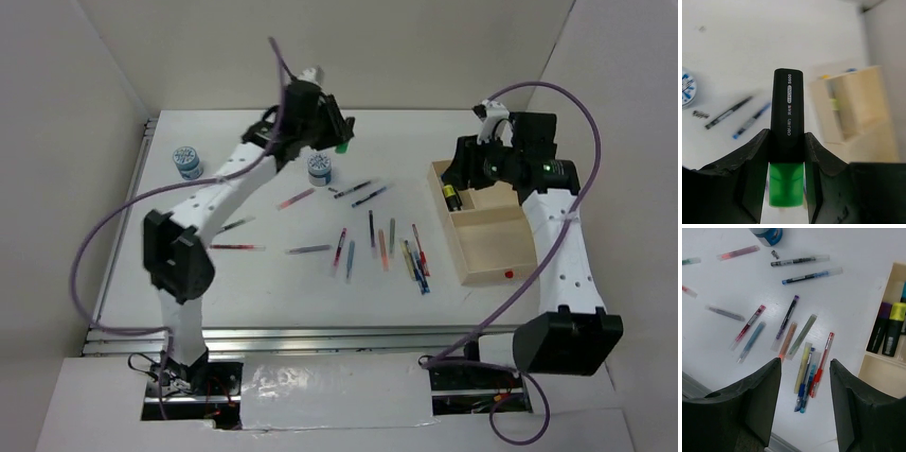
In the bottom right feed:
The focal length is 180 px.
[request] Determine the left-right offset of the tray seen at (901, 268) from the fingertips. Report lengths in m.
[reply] right by 0.163
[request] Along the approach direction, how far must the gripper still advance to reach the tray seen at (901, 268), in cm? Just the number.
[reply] 22.4
